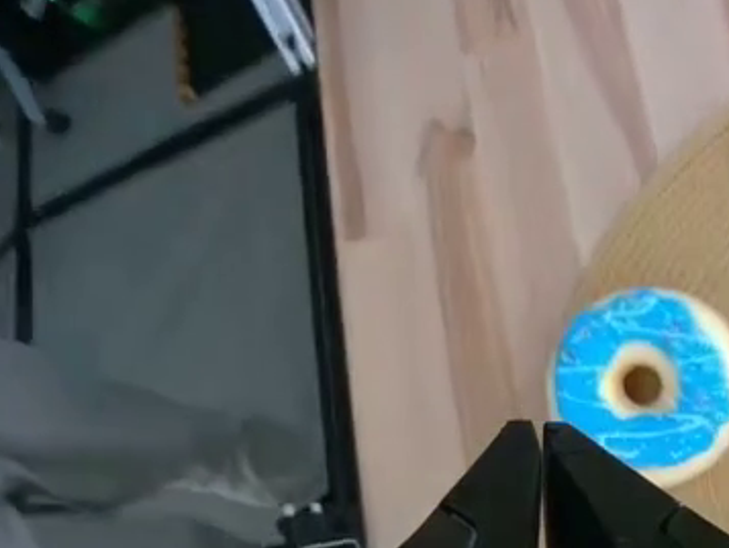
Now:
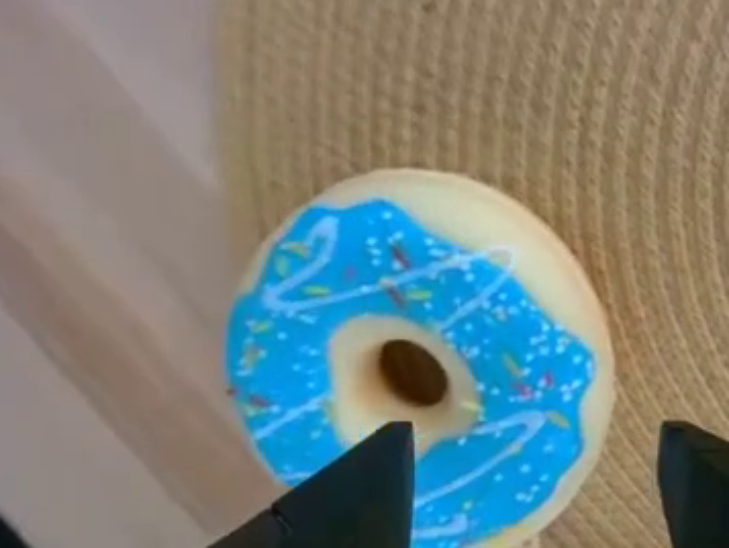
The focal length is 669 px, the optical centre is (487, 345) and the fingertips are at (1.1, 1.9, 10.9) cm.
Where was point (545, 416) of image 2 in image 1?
[703, 421]
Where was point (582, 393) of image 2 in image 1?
[725, 422]
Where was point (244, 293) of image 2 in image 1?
[594, 308]
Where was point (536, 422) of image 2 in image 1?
[698, 422]
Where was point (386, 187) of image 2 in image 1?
[683, 297]
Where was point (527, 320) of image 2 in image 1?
[718, 377]
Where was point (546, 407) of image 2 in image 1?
[706, 417]
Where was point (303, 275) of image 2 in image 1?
[629, 313]
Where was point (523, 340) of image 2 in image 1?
[711, 384]
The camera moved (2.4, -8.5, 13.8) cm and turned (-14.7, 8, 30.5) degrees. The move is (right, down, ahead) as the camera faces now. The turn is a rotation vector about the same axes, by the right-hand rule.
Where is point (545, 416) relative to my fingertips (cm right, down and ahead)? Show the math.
In image 1: (703, 421)
Lens distortion: small
Corrected for the turn = (703, 421) rotated by (14.7, -8, -30.5) degrees = (575, 161)
Disparity in y = 161 - 416 = -255 px
Pixels from centre = 161 - 345 = -184 px
Depth = (focal length * move down - pixels from centre * move ahead) / disparity = (669 * (-8.5) - (-184) * 13.8) / (-255) = (-5686.5 - (-2539.2)) / (-255) = -3147.3 / (-255) = 12.3 cm
Right of the camera = (x - centre x) * depth / focal length = (545 - 487) * 12.3 / 669 = 1.1 cm
Down from the camera = (y - centre y) * depth / focal length = (416 - 345) * 12.3 / 669 = 1.3 cm
Offset = (right, down, depth) - fingertips = (1.1, 1.3, 12.3) - (1.1, 1.9, 10.9) = (0.0, -0.6, 1.4) cm
Is that point where the fingertips would close? no
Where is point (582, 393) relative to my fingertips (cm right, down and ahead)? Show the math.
In image 1: (725, 422)
Lens distortion: small
Corrected for the turn = (725, 422) rotated by (14.7, -8, -30.5) degrees = (594, 151)
Disparity in y = 151 - 393 = -242 px
Pixels from centre = 151 - 345 = -194 px
Depth = (focal length * move down - pixels from centre * move ahead) / disparity = (669 * (-8.5) - (-194) * 13.8) / (-242) = (-5686.5 - (-2677.2)) / (-242) = -3009.3 / (-242) = 12.4 cm
Right of the camera = (x - centre x) * depth / focal length = (582 - 487) * 12.4 / 669 = 1.8 cm
Down from the camera = (y - centre y) * depth / focal length = (393 - 345) * 12.4 / 669 = 0.9 cm
Offset = (right, down, depth) - fingertips = (1.8, 0.9, 12.4) - (1.1, 1.9, 10.9) = (0.7, -1.0, 1.5) cm
Is that point where the fingertips would close? no
